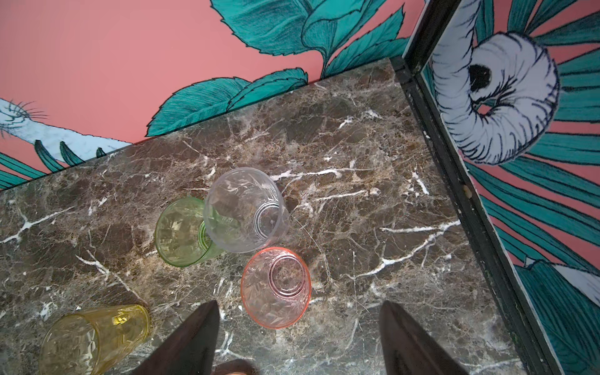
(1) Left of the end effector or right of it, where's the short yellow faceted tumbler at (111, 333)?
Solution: left
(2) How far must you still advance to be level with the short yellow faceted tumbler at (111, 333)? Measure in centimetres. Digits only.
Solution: 10.9
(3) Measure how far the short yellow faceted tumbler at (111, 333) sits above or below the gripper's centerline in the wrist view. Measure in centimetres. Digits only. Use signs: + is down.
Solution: 18.7
